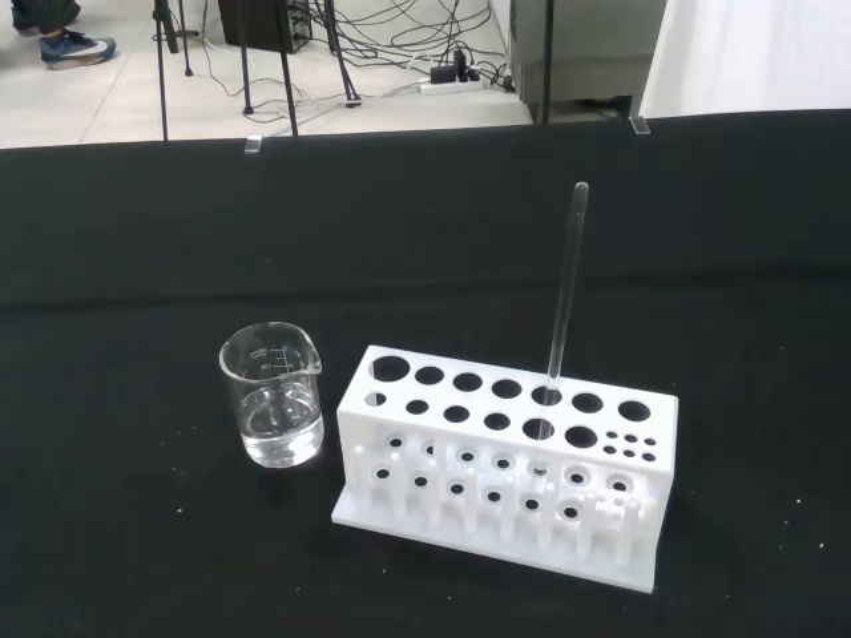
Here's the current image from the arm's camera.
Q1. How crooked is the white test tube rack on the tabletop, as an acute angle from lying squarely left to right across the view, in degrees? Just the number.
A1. 17

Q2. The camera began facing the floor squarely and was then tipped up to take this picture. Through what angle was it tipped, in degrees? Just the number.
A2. 50

